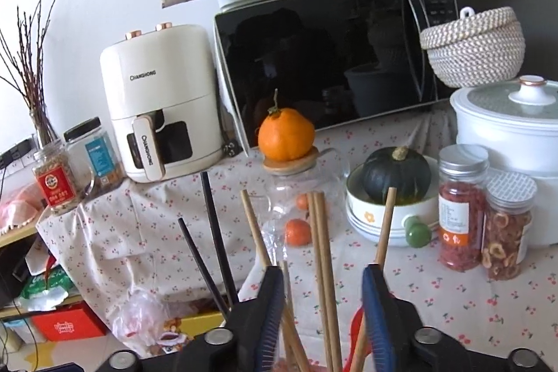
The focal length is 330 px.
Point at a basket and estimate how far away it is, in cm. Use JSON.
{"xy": [479, 48], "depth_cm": 38.1}
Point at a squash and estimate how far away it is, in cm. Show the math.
Location: (401, 167)
Edge pixels: (362, 175), (431, 175)
Size in the image = 431 - 362 = 69 px
Physical size ~ 9.6 cm
Distance = focal length * physical size / size in the image = 330 * 9.6 / 69 = 45.9 cm
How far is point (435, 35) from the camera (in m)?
0.411
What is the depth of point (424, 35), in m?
0.437
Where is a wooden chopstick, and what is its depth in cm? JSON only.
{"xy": [360, 352], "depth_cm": 17.2}
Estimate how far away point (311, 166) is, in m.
0.456
